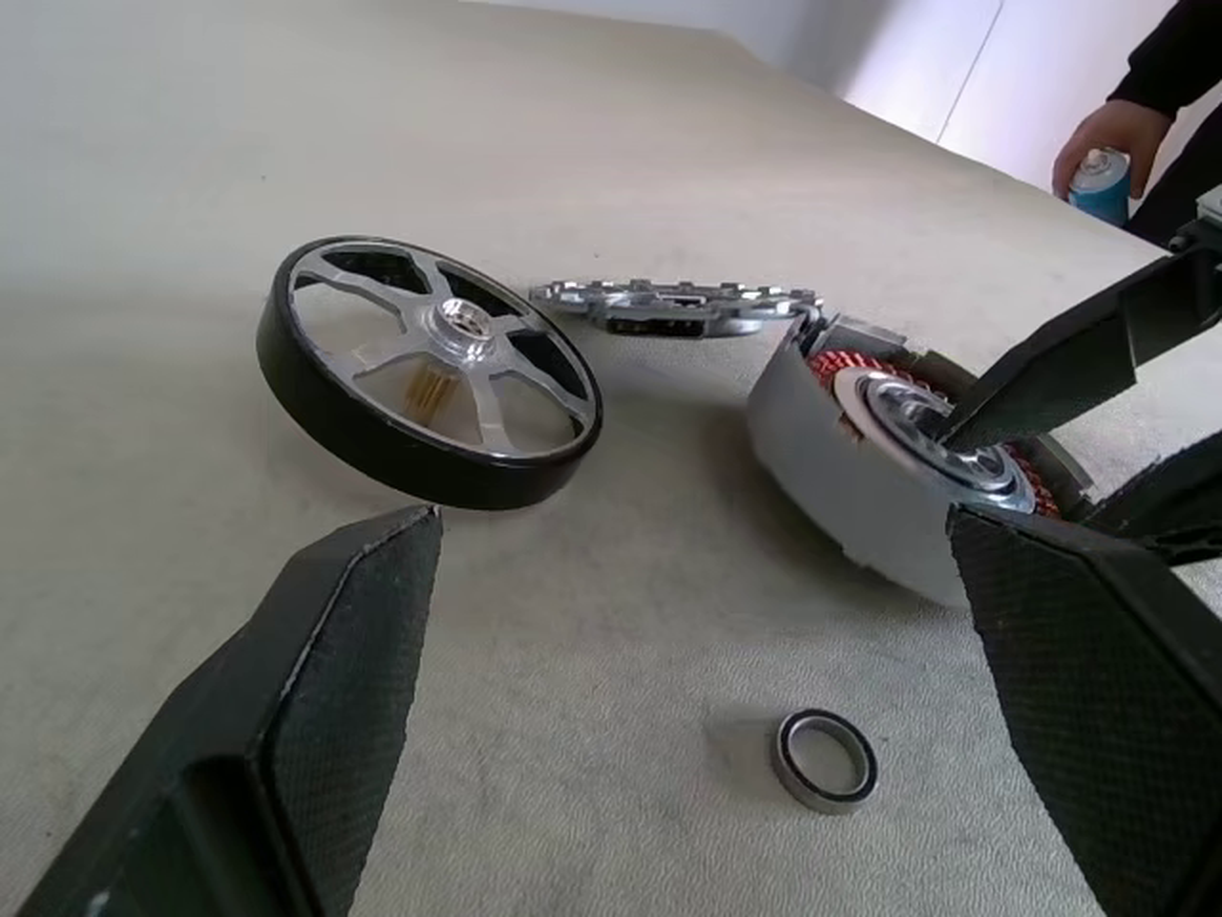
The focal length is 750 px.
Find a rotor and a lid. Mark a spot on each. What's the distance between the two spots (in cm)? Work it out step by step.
Rotor: pixel (430, 371), depth ≈ 18.7 cm
Lid: pixel (678, 308), depth ≈ 22.9 cm
Offset across the image ≈ 7.0 cm
Depth offset = 22.9 - 18.7 = 4.2 cm
Straight-line distance = √(offset across the image² + depth offset²) = √(7.0² + 4.2²) = 8.2 cm
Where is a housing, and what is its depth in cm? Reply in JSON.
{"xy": [839, 476], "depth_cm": 18.4}
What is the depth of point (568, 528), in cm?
18.2
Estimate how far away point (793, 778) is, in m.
0.140
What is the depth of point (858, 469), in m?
0.180
